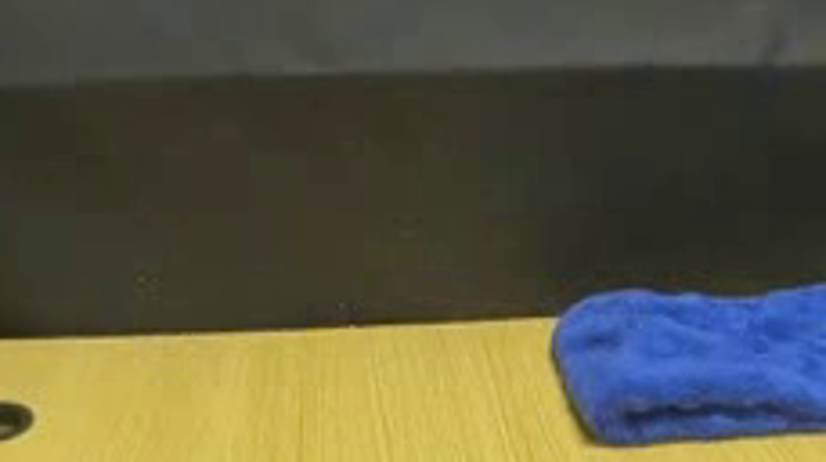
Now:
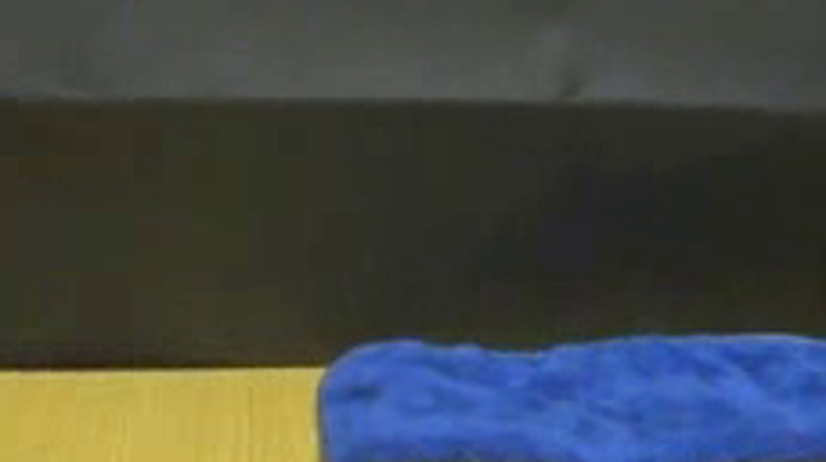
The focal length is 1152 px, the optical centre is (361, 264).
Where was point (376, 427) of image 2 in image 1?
[625, 372]
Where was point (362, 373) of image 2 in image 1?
[599, 322]
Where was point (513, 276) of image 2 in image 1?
[726, 230]
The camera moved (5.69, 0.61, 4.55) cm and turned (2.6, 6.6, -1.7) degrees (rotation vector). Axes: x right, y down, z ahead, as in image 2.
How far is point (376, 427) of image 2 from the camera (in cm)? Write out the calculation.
Same point in image 1: (625, 372)
Lens distortion: too large to triangulate
Depth ≈ 51.1 cm
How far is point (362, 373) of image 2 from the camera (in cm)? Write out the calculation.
Same point in image 1: (599, 322)
Lens distortion: too large to triangulate
Depth ≈ 58.6 cm
